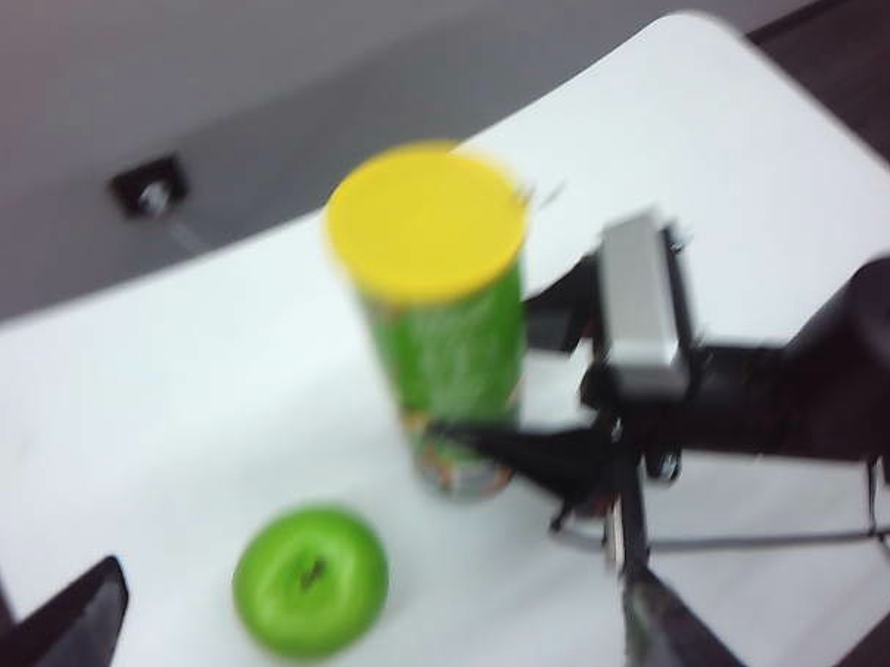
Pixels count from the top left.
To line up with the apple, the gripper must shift left.
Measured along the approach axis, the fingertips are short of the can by 14.8 cm.
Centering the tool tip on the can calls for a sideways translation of 0.5 cm right.
